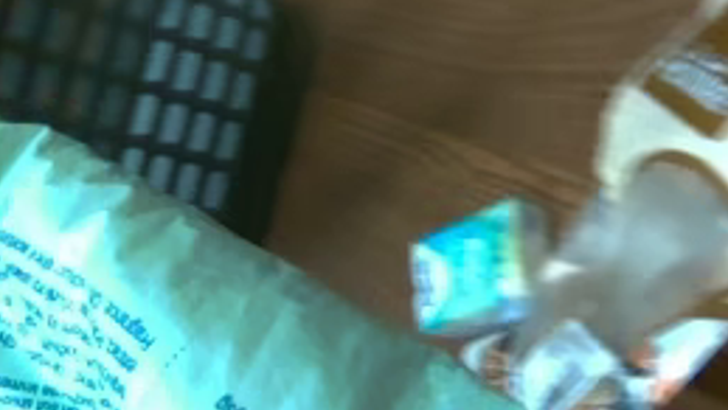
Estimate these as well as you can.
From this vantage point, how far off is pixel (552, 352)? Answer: Looks like 358 millimeters.
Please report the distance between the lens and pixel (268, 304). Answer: Roughly 82 millimeters.
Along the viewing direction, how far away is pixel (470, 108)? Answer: Close to 525 millimeters.
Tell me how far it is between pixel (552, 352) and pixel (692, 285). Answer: I get 62 millimeters.
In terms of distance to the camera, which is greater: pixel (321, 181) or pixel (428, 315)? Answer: Pixel (321, 181) is the farther one.
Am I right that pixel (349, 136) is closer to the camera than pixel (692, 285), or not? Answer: No
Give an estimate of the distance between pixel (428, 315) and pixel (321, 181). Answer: They're about 186 millimeters apart.
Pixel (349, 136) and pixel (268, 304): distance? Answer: About 535 millimeters.
